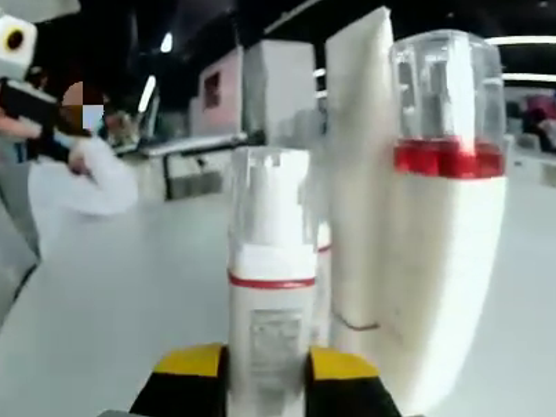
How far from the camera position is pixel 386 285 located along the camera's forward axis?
0.365ft

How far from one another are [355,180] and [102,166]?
2.038 ft

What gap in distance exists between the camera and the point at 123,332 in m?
0.189

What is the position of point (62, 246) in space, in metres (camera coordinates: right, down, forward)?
(-0.351, 0.061, 0.382)

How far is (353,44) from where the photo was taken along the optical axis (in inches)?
4.72

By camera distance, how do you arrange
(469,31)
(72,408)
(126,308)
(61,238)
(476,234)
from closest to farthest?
(476,234) < (72,408) < (126,308) < (61,238) < (469,31)

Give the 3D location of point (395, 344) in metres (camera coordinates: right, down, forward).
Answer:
(0.051, 0.058, 0.109)

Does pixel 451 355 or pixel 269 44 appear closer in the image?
pixel 451 355

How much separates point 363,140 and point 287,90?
4.675 meters

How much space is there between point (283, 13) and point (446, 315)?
4572 millimetres

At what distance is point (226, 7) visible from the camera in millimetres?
549

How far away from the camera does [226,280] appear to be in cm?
27.2

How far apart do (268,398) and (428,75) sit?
13.0 centimetres

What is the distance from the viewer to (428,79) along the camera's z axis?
9.1 cm

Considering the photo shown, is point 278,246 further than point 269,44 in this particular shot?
No

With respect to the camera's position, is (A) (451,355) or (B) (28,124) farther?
(B) (28,124)

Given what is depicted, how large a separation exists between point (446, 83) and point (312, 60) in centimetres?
514.5

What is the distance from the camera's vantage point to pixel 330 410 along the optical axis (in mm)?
66

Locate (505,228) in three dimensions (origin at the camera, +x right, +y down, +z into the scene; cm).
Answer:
(34.0, 2.8, 33.9)

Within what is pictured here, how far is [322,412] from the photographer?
0.065 m

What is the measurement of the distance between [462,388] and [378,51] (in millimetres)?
177

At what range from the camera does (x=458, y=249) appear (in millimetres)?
83

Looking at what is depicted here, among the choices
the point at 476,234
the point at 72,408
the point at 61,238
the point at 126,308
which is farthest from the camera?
the point at 61,238
